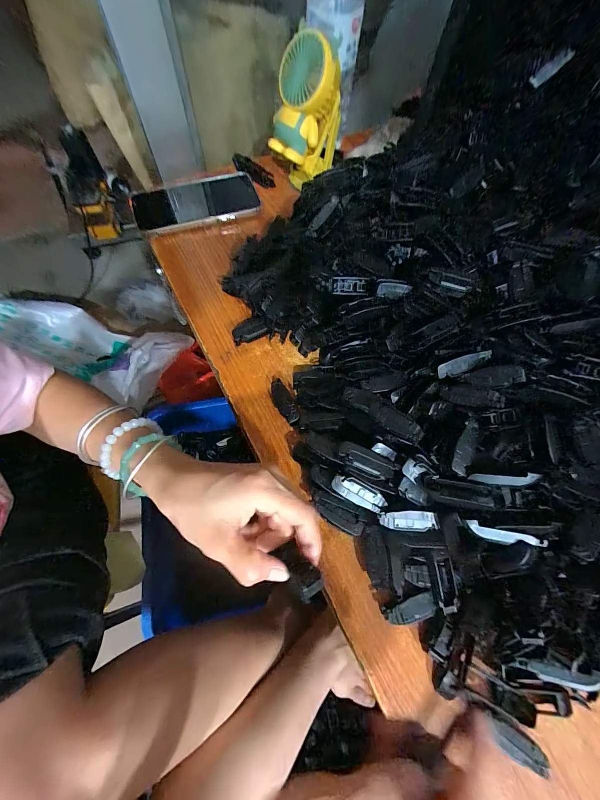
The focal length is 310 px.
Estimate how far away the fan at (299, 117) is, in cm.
39.0
